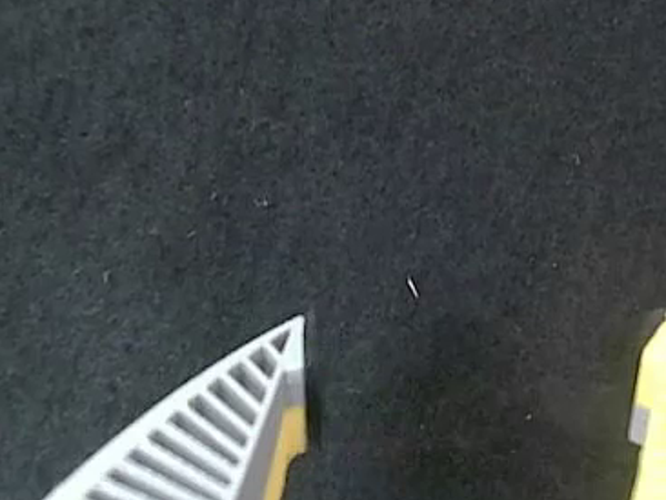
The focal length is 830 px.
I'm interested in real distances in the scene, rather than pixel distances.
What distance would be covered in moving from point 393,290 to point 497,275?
2.2 centimetres

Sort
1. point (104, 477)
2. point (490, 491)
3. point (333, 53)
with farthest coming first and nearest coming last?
point (333, 53)
point (490, 491)
point (104, 477)

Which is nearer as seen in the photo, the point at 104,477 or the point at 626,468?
the point at 104,477

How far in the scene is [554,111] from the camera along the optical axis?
178mm

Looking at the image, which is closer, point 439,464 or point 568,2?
point 439,464

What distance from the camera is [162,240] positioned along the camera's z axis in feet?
0.561

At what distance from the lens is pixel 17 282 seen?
0.169m

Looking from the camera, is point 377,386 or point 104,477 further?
point 377,386

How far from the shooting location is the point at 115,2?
0.602 feet

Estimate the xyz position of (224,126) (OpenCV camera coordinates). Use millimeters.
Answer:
(-23, -27, 177)

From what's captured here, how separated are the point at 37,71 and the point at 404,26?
8.1 centimetres

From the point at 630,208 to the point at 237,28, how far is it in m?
0.094

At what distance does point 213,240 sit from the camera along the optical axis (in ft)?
0.561

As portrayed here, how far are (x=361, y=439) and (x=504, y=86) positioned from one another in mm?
81

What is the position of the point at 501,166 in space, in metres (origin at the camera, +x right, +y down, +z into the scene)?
(0.036, -0.018, 0.175)

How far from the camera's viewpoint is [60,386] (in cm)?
16.4

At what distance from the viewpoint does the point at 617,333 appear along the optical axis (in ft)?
0.549

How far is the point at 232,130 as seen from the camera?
0.177m

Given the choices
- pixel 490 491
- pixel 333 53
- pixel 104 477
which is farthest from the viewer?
pixel 333 53

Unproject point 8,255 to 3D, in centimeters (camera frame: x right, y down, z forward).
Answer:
(-6.6, 0.1, 17.0)

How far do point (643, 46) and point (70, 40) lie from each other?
12.7 centimetres

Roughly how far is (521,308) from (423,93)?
5.1cm

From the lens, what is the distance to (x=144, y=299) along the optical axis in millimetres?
168
